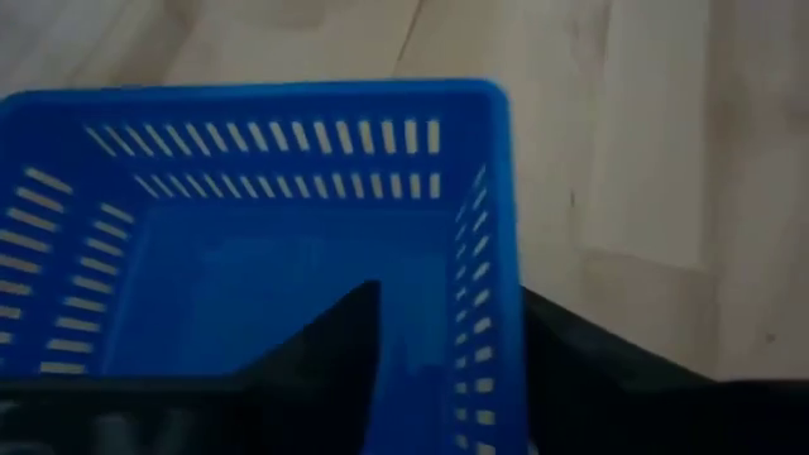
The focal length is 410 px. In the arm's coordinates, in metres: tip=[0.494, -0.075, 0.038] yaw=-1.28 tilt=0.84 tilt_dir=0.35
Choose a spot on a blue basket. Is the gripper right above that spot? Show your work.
Blue basket: at (211, 204)
Spot straight below the gripper: (443, 333)
Gap right in the picture ~ -0.092 m
Gap up in the picture ~ 0.053 m
Picture right, in the arm's axes = (cos(yaw), sin(yaw)) = (cos(-1.28), sin(-1.28)) = (0.287, -0.958)
Picture up, in the arm's axes = (-sin(yaw), cos(yaw)) = (0.958, 0.287)
Move = gap right * picture right + gap up * picture up = -0.092 * (0.287, -0.958) + 0.053 * (0.958, 0.287) = (0.024, 0.103) m
Goal = tip + move = (0.494, -0.075) + (0.024, 0.103) = (0.518, 0.028) m
Distance to move = sqrt(0.024**2 + 0.103**2) = 0.106 m
Lined up (within 0.02 m)? 0.106 >= 0.02, so no
